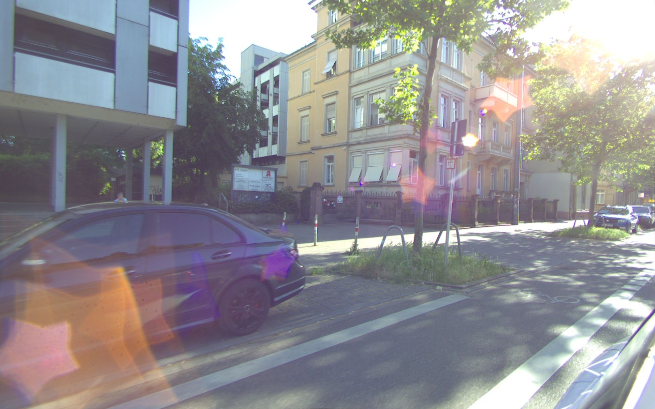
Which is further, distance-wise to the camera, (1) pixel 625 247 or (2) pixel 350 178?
(2) pixel 350 178

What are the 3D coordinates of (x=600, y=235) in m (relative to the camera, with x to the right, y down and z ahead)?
(12.63, 1.52, 15.40)

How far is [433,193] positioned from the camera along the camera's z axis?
2227 cm

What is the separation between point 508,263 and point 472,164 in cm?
2075

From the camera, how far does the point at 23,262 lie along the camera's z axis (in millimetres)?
2612

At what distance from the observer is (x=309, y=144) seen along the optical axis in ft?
97.8

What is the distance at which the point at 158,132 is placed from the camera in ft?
56.5

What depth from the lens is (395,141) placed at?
21.5m

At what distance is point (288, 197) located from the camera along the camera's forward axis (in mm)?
17589

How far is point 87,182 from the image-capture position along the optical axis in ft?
89.2

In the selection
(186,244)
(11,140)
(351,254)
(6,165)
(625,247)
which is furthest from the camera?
(11,140)

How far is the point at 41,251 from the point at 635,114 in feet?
66.0

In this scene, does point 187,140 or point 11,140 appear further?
point 11,140

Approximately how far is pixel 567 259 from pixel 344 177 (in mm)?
16501

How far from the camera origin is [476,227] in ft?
58.4

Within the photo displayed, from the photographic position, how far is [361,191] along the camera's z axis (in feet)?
64.7

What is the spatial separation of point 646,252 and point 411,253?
31.5 ft

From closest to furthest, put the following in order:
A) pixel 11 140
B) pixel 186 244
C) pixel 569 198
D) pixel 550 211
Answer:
pixel 186 244
pixel 550 211
pixel 569 198
pixel 11 140

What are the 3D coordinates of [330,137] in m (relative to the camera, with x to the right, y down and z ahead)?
(0.54, -4.65, 26.05)

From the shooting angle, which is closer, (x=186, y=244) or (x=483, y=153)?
(x=186, y=244)

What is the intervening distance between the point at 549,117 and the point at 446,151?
7812 millimetres

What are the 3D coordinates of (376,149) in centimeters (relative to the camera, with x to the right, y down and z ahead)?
(357, -333, 2285)

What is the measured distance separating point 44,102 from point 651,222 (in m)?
36.7
